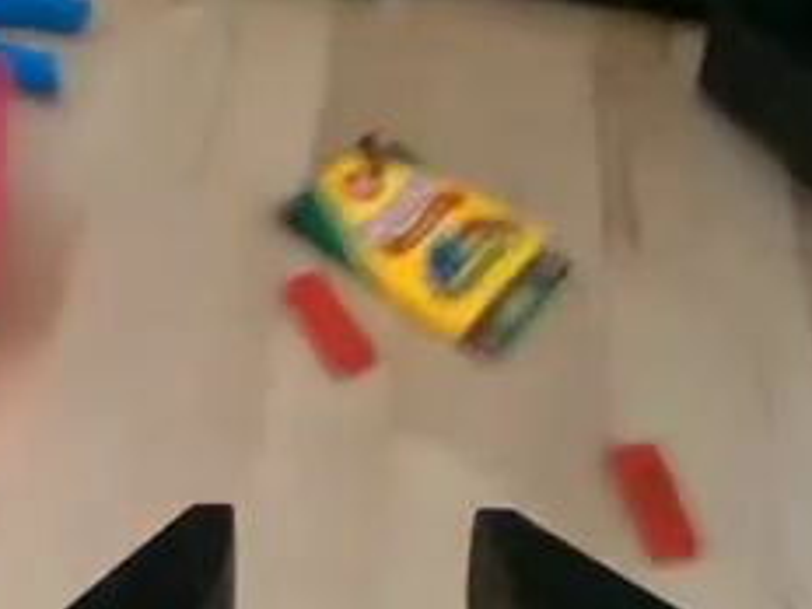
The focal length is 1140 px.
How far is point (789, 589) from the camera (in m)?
0.428
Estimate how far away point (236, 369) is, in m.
0.465
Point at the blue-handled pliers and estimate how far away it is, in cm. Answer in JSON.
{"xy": [1, 8], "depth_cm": 56.4}
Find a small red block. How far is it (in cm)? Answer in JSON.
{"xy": [638, 463], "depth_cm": 44.9}
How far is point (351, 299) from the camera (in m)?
0.492
